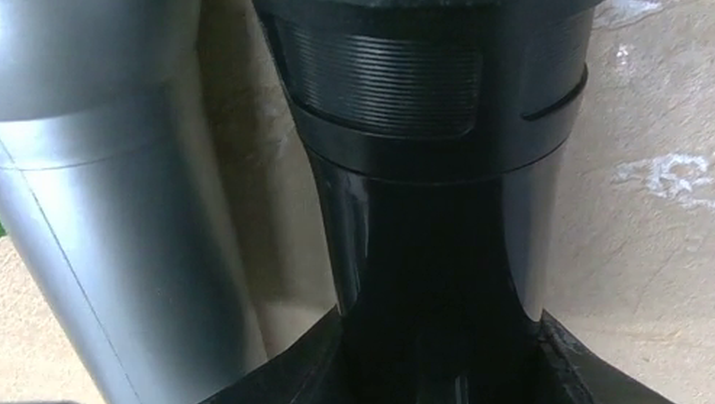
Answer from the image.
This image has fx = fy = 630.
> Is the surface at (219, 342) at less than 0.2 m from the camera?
Yep.
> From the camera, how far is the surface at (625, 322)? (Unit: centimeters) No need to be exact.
Roughly 14 cm.
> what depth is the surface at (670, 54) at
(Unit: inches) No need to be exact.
Roughly 4 in.
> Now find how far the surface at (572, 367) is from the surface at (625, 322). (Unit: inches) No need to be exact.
Roughly 2 in.
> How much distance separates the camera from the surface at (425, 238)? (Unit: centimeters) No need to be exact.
Roughly 8 cm.
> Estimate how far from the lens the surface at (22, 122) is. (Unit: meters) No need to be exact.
Roughly 0.09 m.
